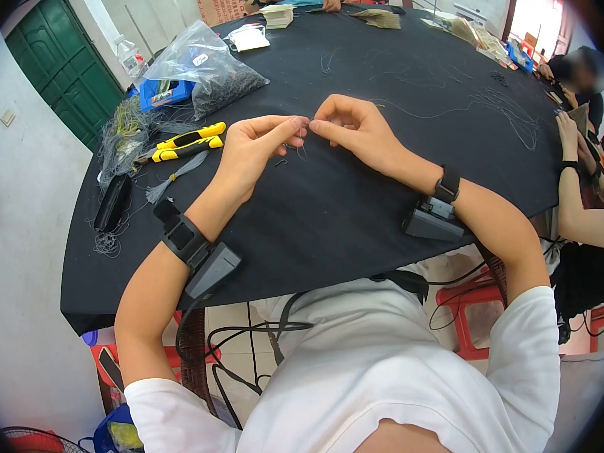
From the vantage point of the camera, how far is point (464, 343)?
677 mm

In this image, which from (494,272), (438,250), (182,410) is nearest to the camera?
(182,410)

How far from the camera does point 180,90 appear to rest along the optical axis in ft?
1.22

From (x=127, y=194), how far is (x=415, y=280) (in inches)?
21.73

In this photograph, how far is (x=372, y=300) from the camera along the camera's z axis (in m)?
0.35

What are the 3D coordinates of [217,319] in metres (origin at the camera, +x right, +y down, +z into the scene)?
(-0.412, 0.456, 1.014)

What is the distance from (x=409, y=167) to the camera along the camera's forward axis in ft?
0.72

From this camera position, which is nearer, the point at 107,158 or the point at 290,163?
the point at 290,163

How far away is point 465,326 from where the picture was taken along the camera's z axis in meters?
0.69

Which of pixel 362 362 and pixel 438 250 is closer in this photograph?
pixel 362 362

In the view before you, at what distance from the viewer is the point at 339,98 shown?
0.22 meters

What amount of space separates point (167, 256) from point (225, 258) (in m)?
0.06

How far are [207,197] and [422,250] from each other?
24.1 cm

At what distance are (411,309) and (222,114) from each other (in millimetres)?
478

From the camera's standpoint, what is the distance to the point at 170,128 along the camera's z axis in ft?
1.21

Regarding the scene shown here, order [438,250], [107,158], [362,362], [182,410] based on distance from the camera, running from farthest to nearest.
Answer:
[107,158]
[438,250]
[362,362]
[182,410]

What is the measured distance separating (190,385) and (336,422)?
0.22 meters

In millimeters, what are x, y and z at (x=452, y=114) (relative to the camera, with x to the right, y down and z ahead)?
(285, -209, 327)

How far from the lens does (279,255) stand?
251mm

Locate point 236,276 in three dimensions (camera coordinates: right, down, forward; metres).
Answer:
(-0.073, 0.057, 0.248)

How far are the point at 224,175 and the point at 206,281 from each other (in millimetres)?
109

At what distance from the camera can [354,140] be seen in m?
0.22
